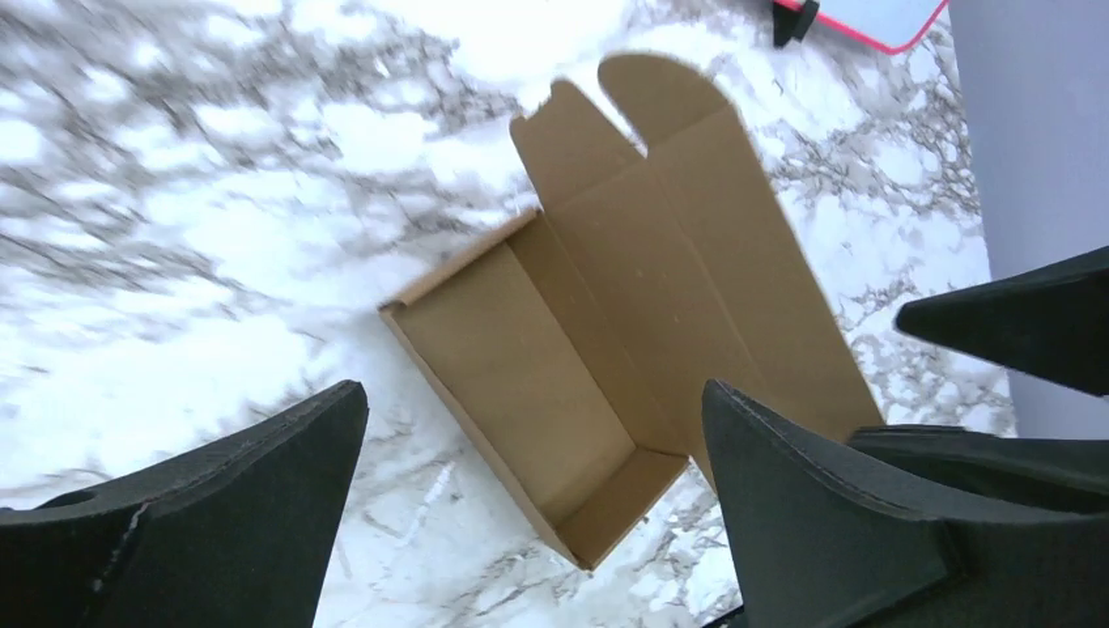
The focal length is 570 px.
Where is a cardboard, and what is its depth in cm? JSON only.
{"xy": [637, 291], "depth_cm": 28.1}
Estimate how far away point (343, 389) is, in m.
0.136
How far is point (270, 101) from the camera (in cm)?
29.4
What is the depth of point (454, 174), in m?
0.340
